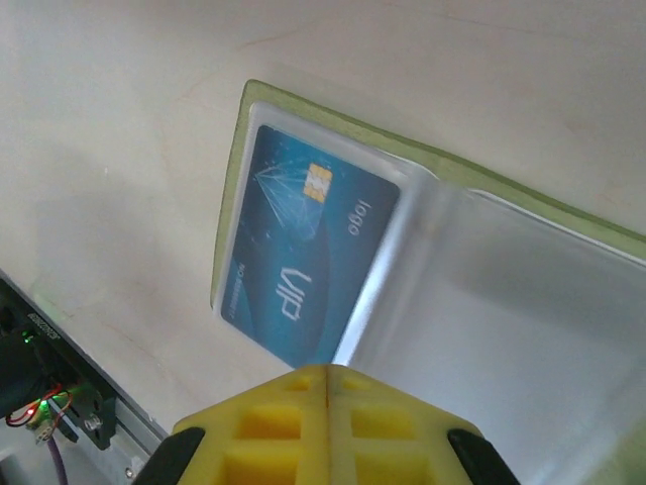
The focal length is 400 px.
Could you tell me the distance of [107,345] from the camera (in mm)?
289

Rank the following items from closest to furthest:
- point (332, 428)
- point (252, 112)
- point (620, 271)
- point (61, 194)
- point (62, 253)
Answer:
1. point (332, 428)
2. point (620, 271)
3. point (252, 112)
4. point (61, 194)
5. point (62, 253)

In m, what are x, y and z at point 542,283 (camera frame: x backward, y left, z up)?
(-0.110, -0.062, -0.011)

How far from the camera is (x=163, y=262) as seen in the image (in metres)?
0.218

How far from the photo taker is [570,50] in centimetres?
9.6

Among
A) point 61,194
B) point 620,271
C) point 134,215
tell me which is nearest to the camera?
point 620,271

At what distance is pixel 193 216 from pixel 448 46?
0.442 feet

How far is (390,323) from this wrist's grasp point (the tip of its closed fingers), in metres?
0.050

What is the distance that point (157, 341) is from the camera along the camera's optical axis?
24.6cm

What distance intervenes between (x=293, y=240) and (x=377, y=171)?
0.137 feet

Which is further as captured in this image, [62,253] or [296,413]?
[62,253]

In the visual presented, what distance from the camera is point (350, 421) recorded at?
6.8 cm

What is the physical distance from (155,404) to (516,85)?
28.0 cm

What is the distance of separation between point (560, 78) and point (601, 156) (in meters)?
0.022

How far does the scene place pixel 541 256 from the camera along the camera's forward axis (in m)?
0.109

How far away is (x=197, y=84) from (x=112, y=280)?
15.3 cm

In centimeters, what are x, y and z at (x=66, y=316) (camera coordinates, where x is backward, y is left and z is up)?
(-31.8, 20.6, -6.0)

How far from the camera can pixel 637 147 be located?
3.69 inches

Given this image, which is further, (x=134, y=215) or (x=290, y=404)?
(x=134, y=215)

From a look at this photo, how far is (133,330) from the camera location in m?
0.259

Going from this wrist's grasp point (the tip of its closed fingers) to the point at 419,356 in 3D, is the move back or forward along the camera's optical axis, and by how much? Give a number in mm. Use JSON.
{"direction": "forward", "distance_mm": 43}

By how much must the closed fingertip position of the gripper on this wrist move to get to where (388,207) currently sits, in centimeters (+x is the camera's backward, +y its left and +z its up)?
(-2.7, -1.9, 4.4)

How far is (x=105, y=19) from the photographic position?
192 millimetres

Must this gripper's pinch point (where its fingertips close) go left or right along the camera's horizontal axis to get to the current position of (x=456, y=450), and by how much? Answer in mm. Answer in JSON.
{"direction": "right", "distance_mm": 19}

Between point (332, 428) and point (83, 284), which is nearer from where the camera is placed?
point (332, 428)

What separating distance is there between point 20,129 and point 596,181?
33.7cm

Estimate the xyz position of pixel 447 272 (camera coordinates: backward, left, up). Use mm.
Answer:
(-124, -40, -9)
